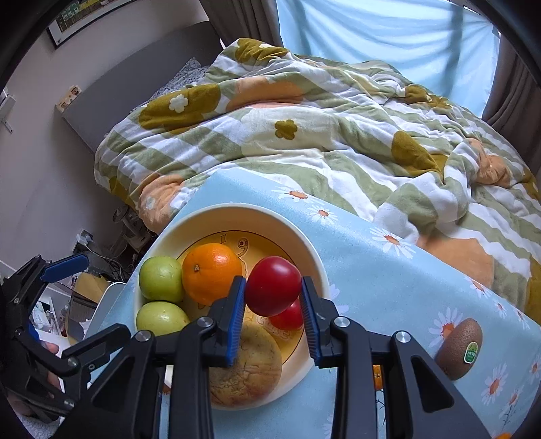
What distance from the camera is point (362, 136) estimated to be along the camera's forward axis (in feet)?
1.569

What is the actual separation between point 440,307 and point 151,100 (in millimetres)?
1285

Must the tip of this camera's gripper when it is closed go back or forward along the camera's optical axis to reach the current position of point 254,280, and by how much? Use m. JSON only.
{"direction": "back", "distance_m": 0.020}

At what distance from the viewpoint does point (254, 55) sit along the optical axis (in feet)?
2.073

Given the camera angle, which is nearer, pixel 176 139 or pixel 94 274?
pixel 176 139

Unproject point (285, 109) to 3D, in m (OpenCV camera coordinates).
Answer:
(0.043, -0.365, 0.550)

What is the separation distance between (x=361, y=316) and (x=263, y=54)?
36.23 inches

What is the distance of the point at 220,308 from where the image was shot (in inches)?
3.34

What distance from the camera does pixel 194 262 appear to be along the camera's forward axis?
0.170 m

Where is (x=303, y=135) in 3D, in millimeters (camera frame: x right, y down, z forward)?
(89, -264, 527)

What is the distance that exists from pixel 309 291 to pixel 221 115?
723 millimetres

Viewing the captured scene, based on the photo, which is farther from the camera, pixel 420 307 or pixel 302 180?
pixel 302 180

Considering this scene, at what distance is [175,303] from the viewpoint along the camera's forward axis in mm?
179

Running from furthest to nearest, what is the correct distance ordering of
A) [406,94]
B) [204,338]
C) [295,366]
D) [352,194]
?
[406,94] → [352,194] → [295,366] → [204,338]

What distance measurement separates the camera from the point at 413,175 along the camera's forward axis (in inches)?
16.29

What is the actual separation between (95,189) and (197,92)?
2.706 feet

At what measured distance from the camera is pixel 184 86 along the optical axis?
806 mm

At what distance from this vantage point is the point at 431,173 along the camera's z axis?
0.339 meters

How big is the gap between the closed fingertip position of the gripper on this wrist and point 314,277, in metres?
0.053

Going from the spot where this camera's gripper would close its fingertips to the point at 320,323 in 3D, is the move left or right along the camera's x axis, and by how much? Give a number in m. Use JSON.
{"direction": "right", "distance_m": 0.018}

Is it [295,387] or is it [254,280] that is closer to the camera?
[254,280]

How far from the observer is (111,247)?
1.079 meters

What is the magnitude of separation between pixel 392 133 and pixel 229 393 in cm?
60.3

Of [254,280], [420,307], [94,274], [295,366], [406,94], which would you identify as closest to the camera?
[254,280]

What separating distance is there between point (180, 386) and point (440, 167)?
63.4cm

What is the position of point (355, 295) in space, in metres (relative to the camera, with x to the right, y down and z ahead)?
(0.081, 0.063, 0.182)

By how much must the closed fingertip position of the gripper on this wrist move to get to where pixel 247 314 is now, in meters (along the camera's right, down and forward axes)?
(-0.024, 0.043, 0.056)
